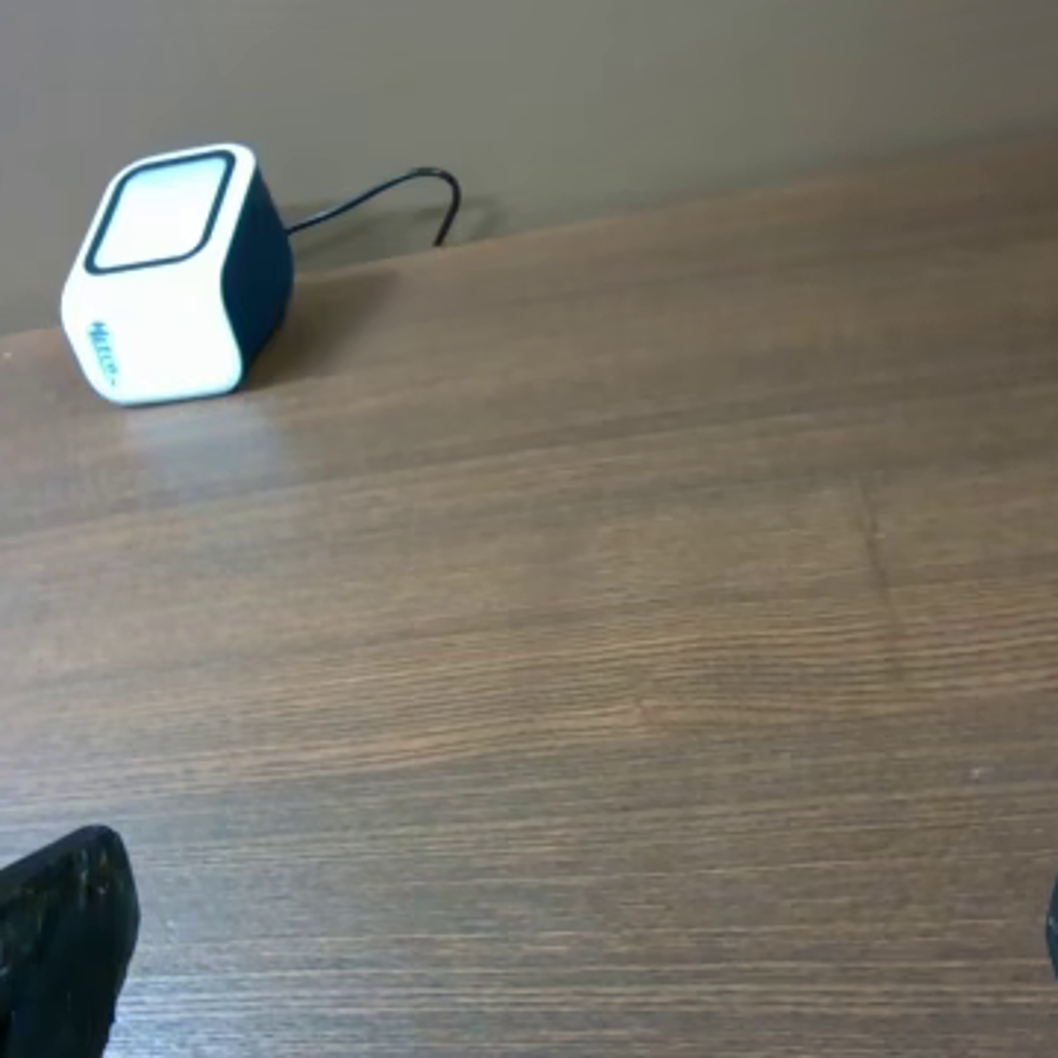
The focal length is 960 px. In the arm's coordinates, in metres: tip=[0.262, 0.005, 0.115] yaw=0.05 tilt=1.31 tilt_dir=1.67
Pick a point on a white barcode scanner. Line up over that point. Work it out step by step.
White barcode scanner: pixel (174, 298)
Spot straight below the gripper: below the picture
Error right in the picture ≈ -0.219 m
Error up in the picture ≈ 0.366 m
Picture right, in the arm's axes = (cos(yaw), sin(yaw)) = (cos(0.05), sin(0.05)) = (0.999, 0.050)
Picture up, in the arm's axes = (-sin(yaw), cos(yaw)) = (-0.050, 0.999)
Move = error right * picture right + error up * picture up = -0.219 * (0.999, 0.050) + 0.366 * (-0.050, 0.999) = (-0.237, 0.355) m
Goal = tip + move = (0.262, 0.005) + (-0.237, 0.355) = (0.025, 0.360) m
Length of the move = sqrt((-0.237)^2 + 0.355^2) = 0.427 m
Lined up already (within 0.02 m)? 0.427 >= 0.02, so no
